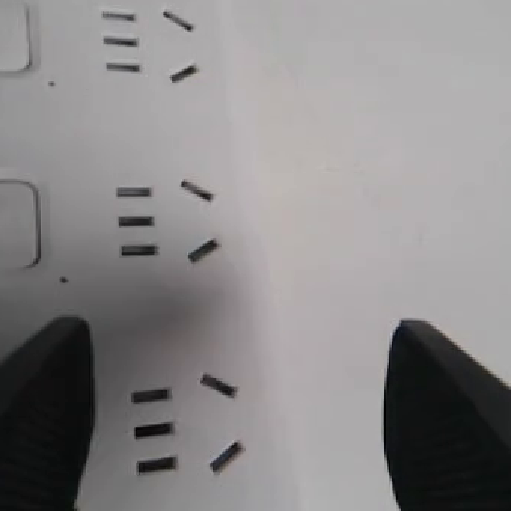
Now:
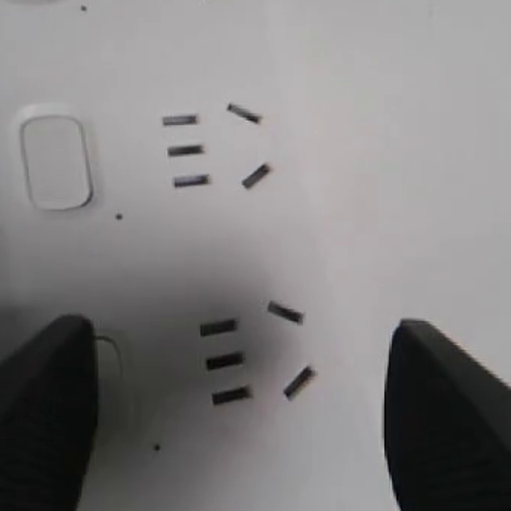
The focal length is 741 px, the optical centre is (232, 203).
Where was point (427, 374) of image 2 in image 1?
on the gripper
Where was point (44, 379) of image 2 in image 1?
on the gripper
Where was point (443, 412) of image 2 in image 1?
on the gripper
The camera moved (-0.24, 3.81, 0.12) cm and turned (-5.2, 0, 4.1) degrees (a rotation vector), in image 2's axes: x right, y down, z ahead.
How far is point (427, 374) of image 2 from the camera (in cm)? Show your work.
Same point in image 1: it moves with the camera, so can't triangulate
Depth: about 9.9 cm
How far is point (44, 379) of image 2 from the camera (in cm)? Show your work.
Same point in image 1: it moves with the camera, so can't triangulate
Depth: about 9.4 cm
